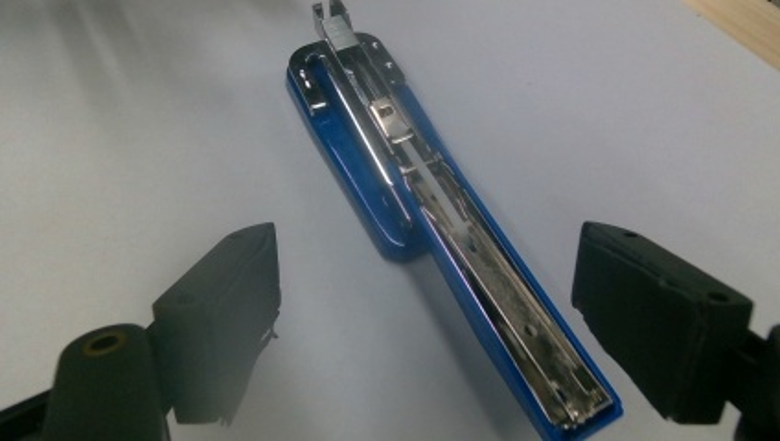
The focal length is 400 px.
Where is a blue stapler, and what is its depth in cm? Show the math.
Location: (414, 199)
Opposite edges: (392, 260), (480, 202)
Size in pixels = √((480 - 392)² + (260 - 202)²) = 105 px
Physical size ≈ 4.5 cm
Distance from the camera = focal length · physical size / size in pixels = 400 · 4.5 / 105 = 17.1 cm
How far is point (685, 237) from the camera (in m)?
0.184
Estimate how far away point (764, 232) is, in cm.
18.6
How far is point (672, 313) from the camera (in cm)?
6.9
